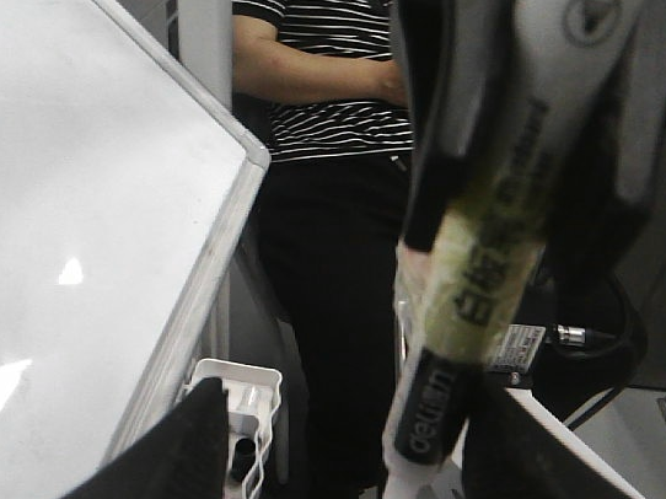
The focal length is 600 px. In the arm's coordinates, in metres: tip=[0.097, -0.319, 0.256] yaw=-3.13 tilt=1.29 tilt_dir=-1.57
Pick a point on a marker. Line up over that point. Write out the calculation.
Marker: at (472, 275)
Going straight down, the gripper lands at: (347, 421)
Gap right in the picture: about 0.015 m
Gap up in the picture: about -0.004 m
Picture right, in the arm's axes = (cos(yaw), sin(yaw)) = (cos(-3.13), sin(-3.13)) = (-1.000, -0.012)
Picture up, in the arm's axes = (-sin(yaw), cos(yaw)) = (0.012, -1.000)
Move = gap right * picture right + gap up * picture up = 0.015 * (-1.000, -0.012) + (-0.004) * (0.012, -1.000) = (-0.015, 0.004) m
Target = tip + move = (0.097, -0.319) + (-0.015, 0.004) = (0.082, -0.315) m
Length of the move = sqrt((-0.015)^2 + 0.004^2) = 0.016 m
Lined up already (within 0.02 m)? 0.016 < 0.02, so yes
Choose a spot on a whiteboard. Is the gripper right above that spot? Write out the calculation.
Whiteboard: at (68, 225)
Going straight down, the gripper lands at: (347, 421)
Gap right in the picture: about -0.131 m
Gap up in the picture: about 0.178 m
Picture right, in the arm's axes = (cos(yaw), sin(yaw)) = (cos(-3.13), sin(-3.13)) = (-1.000, -0.012)
Picture up, in the arm's axes = (-sin(yaw), cos(yaw)) = (0.012, -1.000)
Move = gap right * picture right + gap up * picture up = -0.131 * (-1.000, -0.012) + 0.178 * (0.012, -1.000) = (0.133, -0.176) m
Target = tip + move = (0.097, -0.319) + (0.133, -0.176) = (0.230, -0.495) m
Length of the move = sqrt(0.133^2 + (-0.176)^2) = 0.221 m
Lined up (within 0.02 m)? 0.221 >= 0.02, so no
